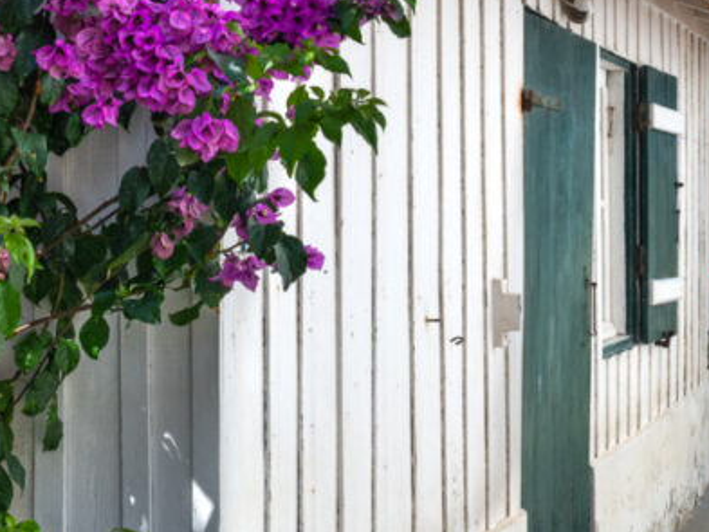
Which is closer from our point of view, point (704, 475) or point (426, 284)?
point (426, 284)

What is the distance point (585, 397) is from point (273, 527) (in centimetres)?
263

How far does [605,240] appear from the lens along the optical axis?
5.92 meters

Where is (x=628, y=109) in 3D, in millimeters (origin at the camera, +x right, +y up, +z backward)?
(1162, 665, -6052)

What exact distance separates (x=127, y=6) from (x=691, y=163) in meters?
5.34

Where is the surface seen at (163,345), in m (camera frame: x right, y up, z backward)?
(-0.35, -0.14, -2.66)

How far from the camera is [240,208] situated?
2.48 m

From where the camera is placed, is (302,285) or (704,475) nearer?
(302,285)

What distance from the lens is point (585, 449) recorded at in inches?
208

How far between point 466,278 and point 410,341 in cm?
48

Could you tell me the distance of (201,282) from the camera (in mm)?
2484

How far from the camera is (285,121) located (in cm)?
261

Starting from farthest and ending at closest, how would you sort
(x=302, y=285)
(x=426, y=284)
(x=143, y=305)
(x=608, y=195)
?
1. (x=608, y=195)
2. (x=426, y=284)
3. (x=302, y=285)
4. (x=143, y=305)

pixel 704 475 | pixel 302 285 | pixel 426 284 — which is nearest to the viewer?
pixel 302 285

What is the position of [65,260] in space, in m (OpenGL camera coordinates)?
(-0.49, 0.01, -2.48)

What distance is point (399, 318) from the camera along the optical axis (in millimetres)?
3546

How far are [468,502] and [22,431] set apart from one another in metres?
1.73

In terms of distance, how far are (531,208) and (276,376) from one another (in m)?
1.92

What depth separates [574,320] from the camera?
5.12 metres

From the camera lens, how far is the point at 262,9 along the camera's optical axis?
8.09 ft

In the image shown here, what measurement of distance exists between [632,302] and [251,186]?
3761 mm

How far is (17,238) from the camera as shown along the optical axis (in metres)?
2.20

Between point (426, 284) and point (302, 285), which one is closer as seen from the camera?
point (302, 285)
